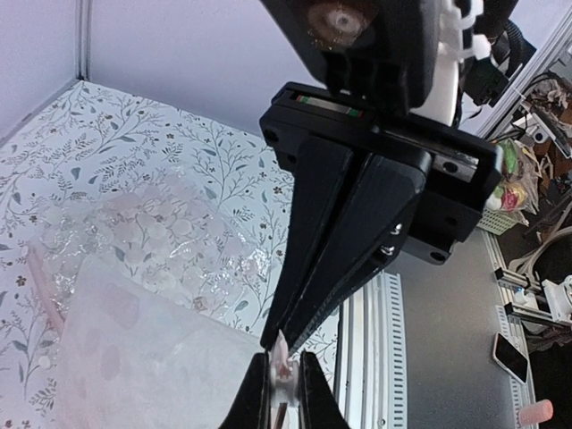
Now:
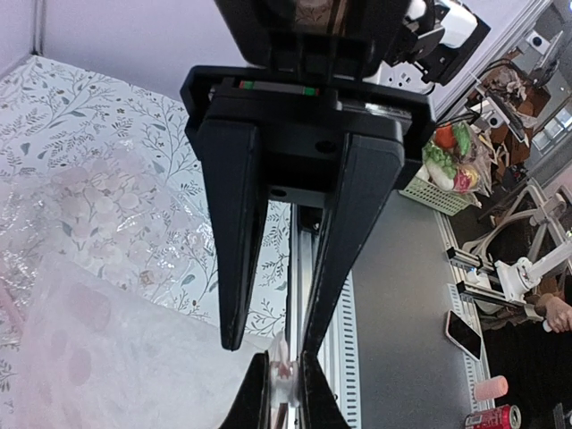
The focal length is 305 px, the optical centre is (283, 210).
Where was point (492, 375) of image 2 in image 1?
[538, 399]
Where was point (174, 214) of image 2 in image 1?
[227, 241]
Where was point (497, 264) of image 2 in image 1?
[544, 283]
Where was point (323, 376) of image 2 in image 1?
on the gripper
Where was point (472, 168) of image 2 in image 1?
[519, 186]
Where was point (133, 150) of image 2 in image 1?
[185, 176]
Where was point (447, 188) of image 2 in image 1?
[495, 207]
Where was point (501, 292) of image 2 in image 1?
[548, 312]
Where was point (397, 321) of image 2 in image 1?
[445, 345]
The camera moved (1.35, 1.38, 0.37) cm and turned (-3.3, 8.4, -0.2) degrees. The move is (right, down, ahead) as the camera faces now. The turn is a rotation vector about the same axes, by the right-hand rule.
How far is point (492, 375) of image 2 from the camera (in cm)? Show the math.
In image 1: (538, 399)
Lens distortion: too large to triangulate
Depth ≈ 60.4 cm
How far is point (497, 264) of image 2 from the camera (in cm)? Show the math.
In image 1: (544, 283)
Lens distortion: too large to triangulate
Depth ≈ 84.7 cm
